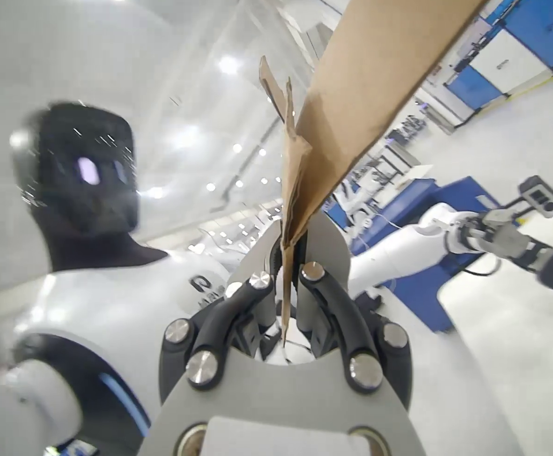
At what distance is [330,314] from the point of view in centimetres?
7.6

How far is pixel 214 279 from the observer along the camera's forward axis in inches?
14.40

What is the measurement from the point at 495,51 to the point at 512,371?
19.666 ft

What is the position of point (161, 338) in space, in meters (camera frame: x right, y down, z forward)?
(-0.134, 0.131, 0.263)

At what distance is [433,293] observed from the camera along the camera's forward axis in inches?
50.42

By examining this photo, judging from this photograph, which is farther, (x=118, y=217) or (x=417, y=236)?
(x=417, y=236)

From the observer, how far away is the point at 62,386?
209 mm

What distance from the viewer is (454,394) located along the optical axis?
3.668 ft

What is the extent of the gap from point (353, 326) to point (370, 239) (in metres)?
1.457

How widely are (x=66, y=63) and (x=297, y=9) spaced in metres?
4.046

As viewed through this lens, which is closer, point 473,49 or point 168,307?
point 168,307

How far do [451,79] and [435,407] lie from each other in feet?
20.258

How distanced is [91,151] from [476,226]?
644mm

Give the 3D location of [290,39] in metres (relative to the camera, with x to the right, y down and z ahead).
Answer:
(0.347, -4.166, 4.705)

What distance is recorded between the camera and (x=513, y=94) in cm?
387.1

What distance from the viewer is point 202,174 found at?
5.268m

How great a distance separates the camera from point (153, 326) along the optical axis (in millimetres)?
267

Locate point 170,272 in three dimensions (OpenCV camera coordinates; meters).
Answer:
(-0.156, 0.068, 0.337)

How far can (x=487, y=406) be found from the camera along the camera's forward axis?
947 millimetres

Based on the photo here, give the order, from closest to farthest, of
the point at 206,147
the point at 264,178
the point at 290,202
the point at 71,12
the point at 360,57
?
the point at 360,57, the point at 290,202, the point at 71,12, the point at 206,147, the point at 264,178

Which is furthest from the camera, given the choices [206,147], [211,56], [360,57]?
[206,147]

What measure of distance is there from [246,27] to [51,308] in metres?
5.167

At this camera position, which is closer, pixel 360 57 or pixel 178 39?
pixel 360 57
